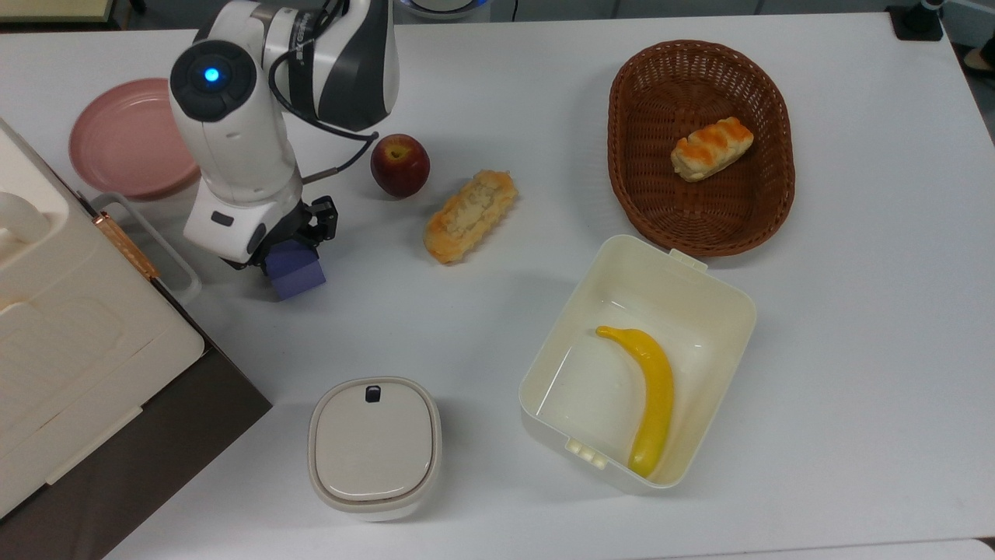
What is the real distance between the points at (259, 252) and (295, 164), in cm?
16.2
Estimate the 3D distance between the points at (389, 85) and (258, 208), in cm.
17.2
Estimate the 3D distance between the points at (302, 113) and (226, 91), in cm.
11.0
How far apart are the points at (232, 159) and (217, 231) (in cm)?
10.1
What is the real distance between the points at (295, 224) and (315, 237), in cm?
9.3
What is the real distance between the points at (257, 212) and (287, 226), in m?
0.07
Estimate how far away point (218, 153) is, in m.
0.58
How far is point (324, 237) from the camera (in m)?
0.84
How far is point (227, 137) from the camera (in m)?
0.56
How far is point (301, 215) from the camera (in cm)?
75.6
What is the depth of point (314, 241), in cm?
83.5
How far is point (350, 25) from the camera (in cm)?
62.1
